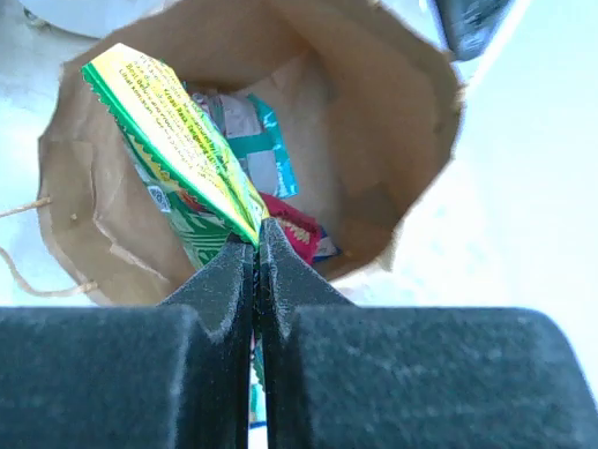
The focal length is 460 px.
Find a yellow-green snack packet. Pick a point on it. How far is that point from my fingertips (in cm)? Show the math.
Where the fingertips would meet: pixel (256, 226), depth: about 15.0 cm
Yellow-green snack packet: pixel (192, 174), depth: about 11.8 cm
Forward = object depth - fingertip depth = 11.8 - 15.0 = -3.2 cm
Right of the fingertips: about -1.7 cm
Down from the fingertips: about -1.7 cm
Total distance = sqrt(forward^2 + right^2 + down^2) = sqrt((-3.2)^2 + (-1.7)^2 + (-1.7)^2) = 4.0 cm
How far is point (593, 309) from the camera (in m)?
0.592
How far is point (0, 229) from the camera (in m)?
0.400
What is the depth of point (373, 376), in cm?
3.1
